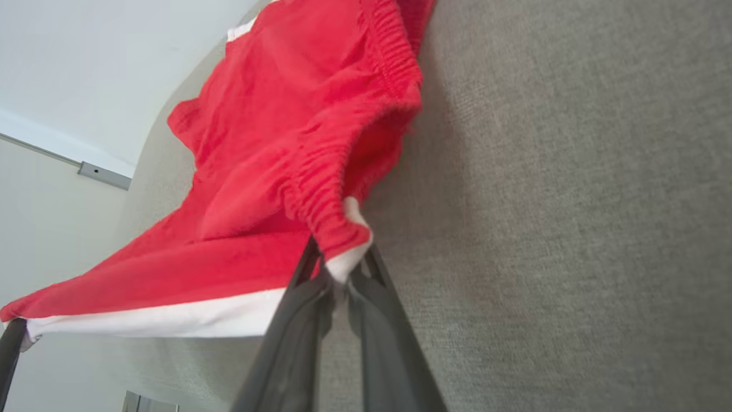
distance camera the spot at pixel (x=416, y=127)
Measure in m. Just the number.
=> 0.151
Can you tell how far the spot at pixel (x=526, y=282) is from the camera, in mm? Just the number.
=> 111
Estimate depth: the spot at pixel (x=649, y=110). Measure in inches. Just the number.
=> 3.8
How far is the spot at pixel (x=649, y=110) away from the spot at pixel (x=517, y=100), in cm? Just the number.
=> 3.8
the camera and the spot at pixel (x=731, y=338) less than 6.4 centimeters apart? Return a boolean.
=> false
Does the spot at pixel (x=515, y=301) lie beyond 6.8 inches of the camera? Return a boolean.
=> false
